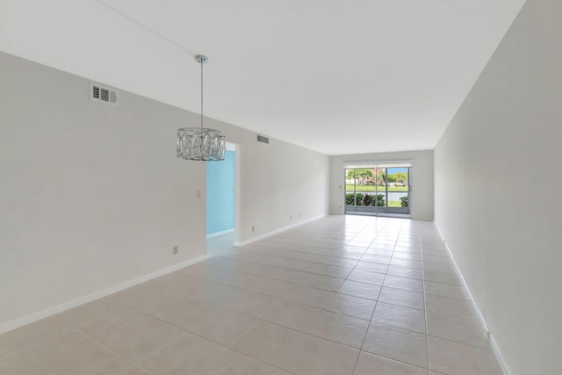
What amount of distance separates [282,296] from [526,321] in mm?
2058

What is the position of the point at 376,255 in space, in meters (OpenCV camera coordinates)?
(1.72, 1.22, 4.44)

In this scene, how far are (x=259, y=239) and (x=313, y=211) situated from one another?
3.57 metres

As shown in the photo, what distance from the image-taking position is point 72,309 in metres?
2.55

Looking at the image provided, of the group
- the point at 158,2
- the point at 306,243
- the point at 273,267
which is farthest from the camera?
the point at 306,243

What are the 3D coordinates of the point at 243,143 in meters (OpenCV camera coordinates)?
(-0.77, -0.91, 5.10)

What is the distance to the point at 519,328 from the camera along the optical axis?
1514 mm

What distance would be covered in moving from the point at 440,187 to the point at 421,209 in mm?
2749

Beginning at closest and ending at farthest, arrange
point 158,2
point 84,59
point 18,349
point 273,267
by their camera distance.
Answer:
point 158,2 < point 18,349 < point 84,59 < point 273,267

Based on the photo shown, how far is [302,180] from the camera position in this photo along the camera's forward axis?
25.5 ft

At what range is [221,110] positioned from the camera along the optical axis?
3.91 metres

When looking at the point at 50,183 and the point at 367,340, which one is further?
the point at 50,183

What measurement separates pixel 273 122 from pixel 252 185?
147cm

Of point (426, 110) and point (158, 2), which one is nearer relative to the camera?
point (158, 2)

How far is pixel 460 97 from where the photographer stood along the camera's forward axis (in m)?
3.23

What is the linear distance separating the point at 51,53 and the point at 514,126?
372 cm

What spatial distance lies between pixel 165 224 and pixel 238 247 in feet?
5.74

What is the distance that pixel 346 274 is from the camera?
138 inches

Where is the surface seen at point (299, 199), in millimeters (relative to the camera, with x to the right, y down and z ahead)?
(557, 380, 7621)

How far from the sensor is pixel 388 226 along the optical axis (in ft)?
24.3

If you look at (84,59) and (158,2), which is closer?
(158,2)

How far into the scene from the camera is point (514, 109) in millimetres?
1615

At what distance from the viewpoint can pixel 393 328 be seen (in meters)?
2.21
